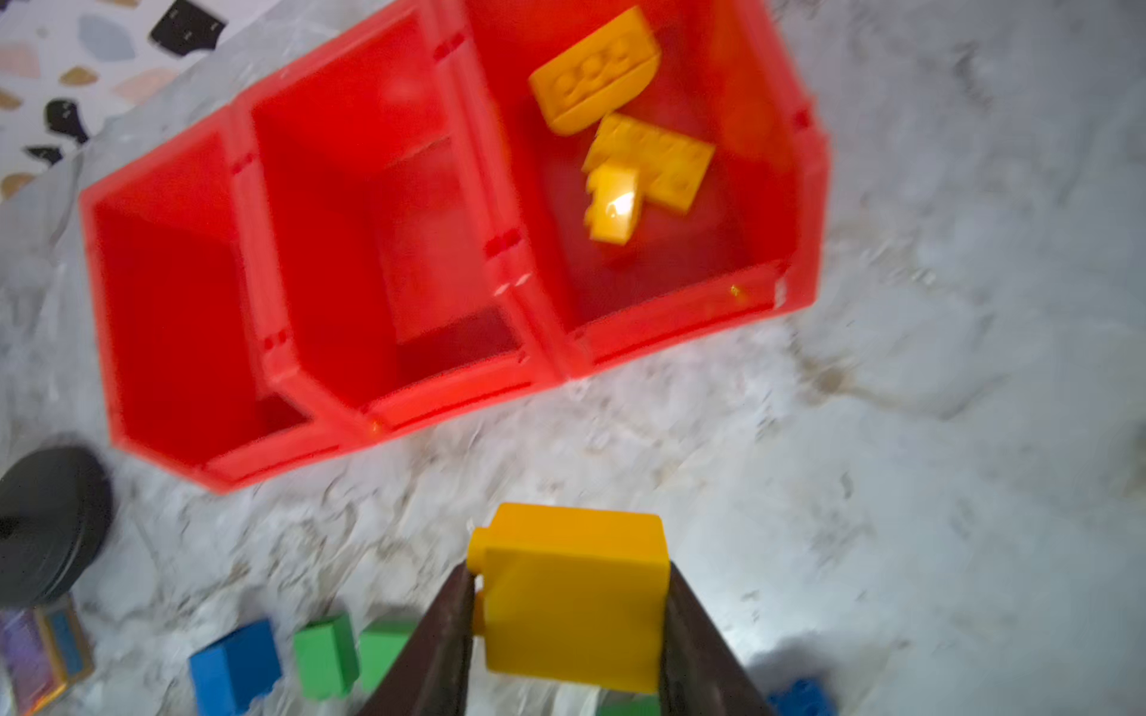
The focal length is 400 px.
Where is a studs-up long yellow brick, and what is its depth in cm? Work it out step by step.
Location: (670, 157)
Edges: (595, 138), (702, 181)
Apparent size = √((702 - 595)² + (181 - 138)²) = 115 px
True size ≈ 6.1 cm
Depth = focal length · true size / apparent size = 400 · 6.1 / 115 = 21.2 cm
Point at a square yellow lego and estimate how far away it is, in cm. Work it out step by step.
Location: (615, 182)
Edges: (593, 199), (640, 208)
Apparent size = √((640 - 593)² + (208 - 199)²) = 48 px
True size ≈ 2.3 cm
Depth = focal length · true size / apparent size = 400 · 2.3 / 48 = 19.2 cm
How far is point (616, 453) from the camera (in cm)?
22.8
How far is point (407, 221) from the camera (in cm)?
26.3
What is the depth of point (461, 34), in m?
0.174
